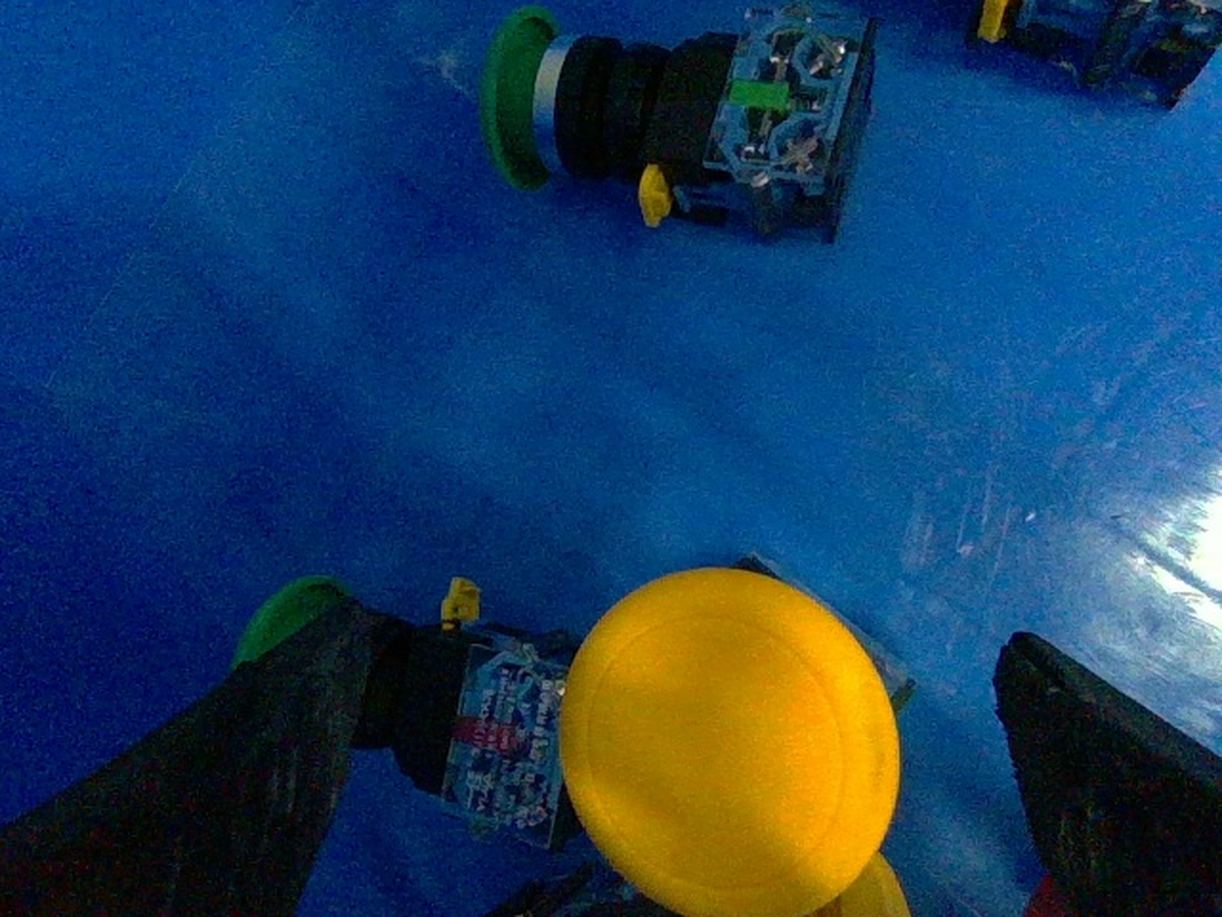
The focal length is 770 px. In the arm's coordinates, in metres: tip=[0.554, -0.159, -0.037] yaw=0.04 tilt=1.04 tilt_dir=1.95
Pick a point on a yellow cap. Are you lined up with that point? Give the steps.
Yellow cap: at (732, 740)
Going straight down, the gripper lands at: (680, 629)
Error right in the picture ≈ 0.011 m
Error up in the picture ≈ -0.015 m
Picture right, in the arm's axes = (cos(yaw), sin(yaw)) = (cos(0.04), sin(0.04)) = (0.999, 0.040)
Picture up, in the arm's axes = (-sin(yaw), cos(yaw)) = (-0.040, 0.999)
Move = error right · picture right + error up · picture up = 0.011 · (0.999, 0.040) + (-0.015) · (-0.040, 0.999) = (0.012, -0.015) m
Target = tip + move = (0.554, -0.159) + (0.012, -0.015) = (0.566, -0.174) m
Length of the move = √(0.012² + (-0.015)²) = 0.019 m
Lined up (within 0.02 m)? 0.019 < 0.02, so yes
